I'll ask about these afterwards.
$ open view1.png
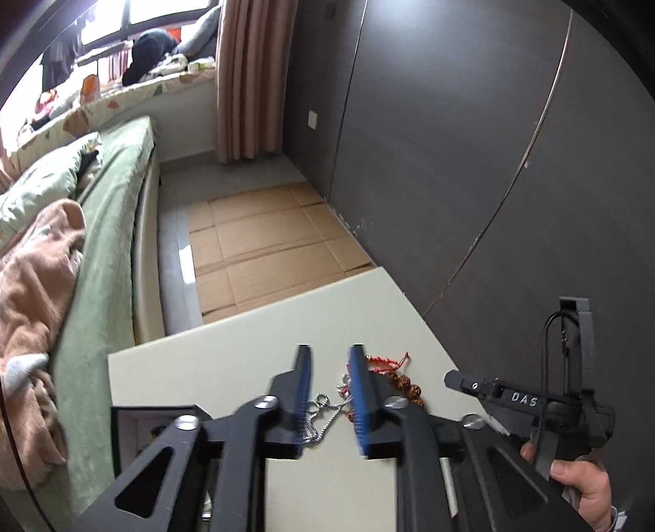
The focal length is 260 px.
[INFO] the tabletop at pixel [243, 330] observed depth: 308 mm
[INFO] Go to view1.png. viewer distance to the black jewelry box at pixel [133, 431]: 178 mm
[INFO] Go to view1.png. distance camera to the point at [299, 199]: 1294 mm
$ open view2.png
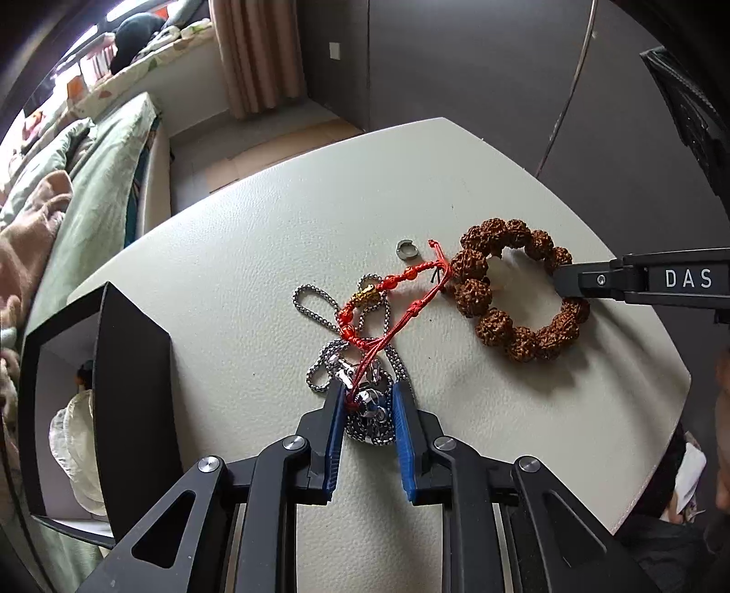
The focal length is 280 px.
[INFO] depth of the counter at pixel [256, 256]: 162 mm
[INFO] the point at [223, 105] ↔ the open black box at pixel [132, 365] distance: 1661 mm
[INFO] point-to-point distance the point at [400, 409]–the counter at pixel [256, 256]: 126 mm
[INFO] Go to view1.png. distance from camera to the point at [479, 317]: 625 mm
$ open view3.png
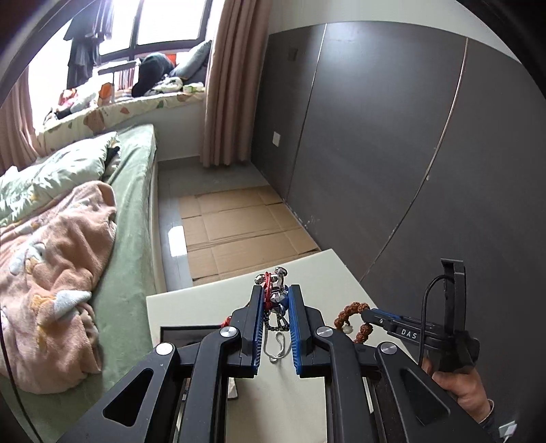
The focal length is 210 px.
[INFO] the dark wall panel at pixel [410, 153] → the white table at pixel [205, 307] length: 736 mm
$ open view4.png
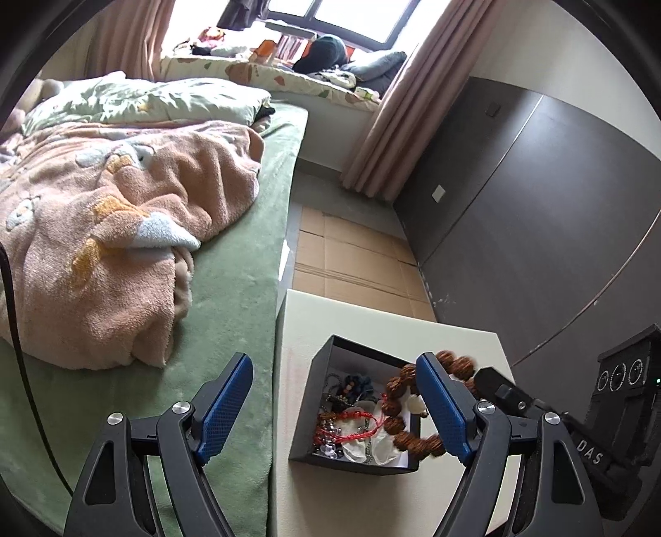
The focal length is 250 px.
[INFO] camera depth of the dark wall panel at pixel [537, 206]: 676 mm
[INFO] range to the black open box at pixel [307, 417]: 192 mm
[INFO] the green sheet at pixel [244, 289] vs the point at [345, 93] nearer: the green sheet at pixel [244, 289]
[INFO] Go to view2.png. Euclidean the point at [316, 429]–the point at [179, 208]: 1129 mm
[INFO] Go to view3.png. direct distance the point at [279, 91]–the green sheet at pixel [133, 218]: 1202 mm
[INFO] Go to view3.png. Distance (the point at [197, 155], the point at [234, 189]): 517 mm
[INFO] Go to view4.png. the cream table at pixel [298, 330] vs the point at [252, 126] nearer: the cream table at pixel [298, 330]
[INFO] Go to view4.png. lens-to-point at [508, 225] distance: 811 mm
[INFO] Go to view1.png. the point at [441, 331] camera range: 777 mm
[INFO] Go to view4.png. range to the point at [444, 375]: 92 mm
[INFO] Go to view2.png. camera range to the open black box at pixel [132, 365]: 94 mm
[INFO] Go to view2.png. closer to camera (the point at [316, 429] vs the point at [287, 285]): the point at [316, 429]
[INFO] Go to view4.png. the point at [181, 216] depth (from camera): 267 mm
